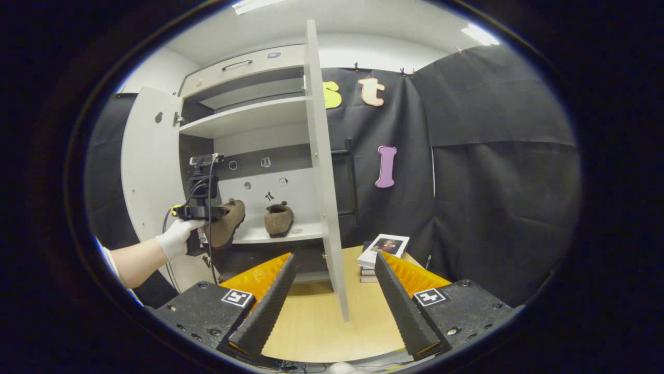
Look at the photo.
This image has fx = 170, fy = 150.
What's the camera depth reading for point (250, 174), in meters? 0.697 m
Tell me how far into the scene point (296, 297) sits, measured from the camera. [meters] 0.515 m
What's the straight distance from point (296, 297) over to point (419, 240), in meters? 1.012 m
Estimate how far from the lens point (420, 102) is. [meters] 0.924 m
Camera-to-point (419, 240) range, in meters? 1.112 m
